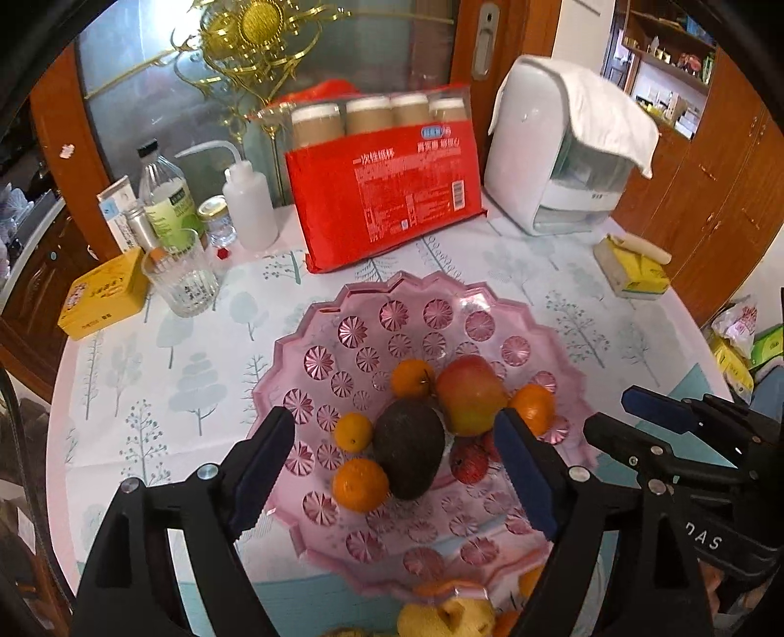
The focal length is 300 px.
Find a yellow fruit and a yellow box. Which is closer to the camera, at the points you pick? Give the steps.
Yellow fruit: at (352, 429), depth ~ 22.2 cm
Yellow box: at (630, 273), depth ~ 35.5 cm
Depths: 22.2 < 35.5
Closer: yellow fruit
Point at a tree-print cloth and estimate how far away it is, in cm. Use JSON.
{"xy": [153, 401], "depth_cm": 25.9}
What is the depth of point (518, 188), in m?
0.402
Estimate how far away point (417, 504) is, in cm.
22.0
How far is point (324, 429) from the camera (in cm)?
23.9
